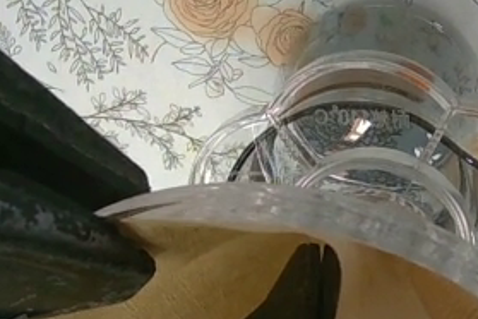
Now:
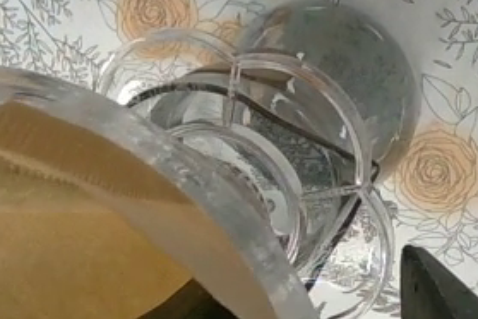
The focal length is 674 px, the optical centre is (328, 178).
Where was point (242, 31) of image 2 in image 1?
[307, 22]
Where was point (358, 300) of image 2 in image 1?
hidden
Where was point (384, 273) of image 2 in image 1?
hidden
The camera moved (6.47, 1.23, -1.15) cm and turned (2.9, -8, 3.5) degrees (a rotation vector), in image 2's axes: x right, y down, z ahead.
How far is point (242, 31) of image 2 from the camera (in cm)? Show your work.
Same point in image 1: (307, 22)
Lens distortion: small
Corrected for the turn = (307, 22) rotated by (-2.9, 8, -3.5) degrees = (393, 56)
Shift in x = 393 − 242 = 151 px
Pixels from centre = 393 − 328 = 65 px
Depth = (focal length × move right − pixels from centre × move ahead) ÷ shift = (674 × 6.47 − 65 × (-1.15)) ÷ 151 = (4360.78 − (-74.75)) ÷ 151 = 4435.53 ÷ 151 = 29.4 cm
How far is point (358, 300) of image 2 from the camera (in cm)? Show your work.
Same point in image 1: hidden, so can't triangulate
Depth by eye ≈ 33.0 cm
